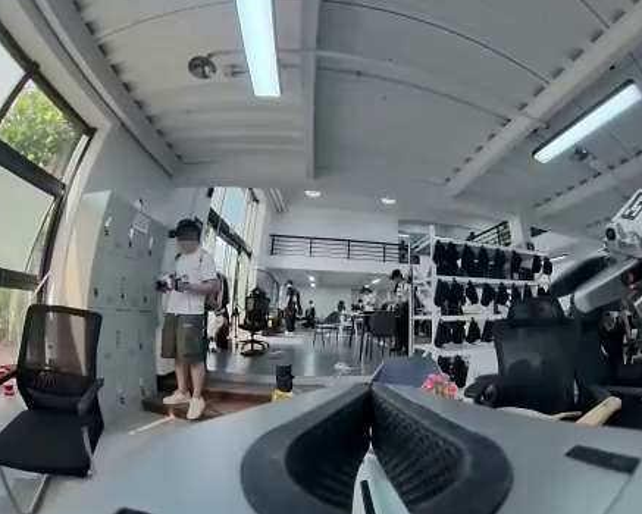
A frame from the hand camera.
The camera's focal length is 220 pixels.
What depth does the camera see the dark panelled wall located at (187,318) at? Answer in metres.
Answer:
Not in this picture.
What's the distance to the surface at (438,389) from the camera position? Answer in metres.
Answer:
0.46
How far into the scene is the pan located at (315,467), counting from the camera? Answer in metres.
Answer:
Not in the image.
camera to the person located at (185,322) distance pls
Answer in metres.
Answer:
1.80
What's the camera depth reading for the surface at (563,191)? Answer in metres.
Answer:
2.15
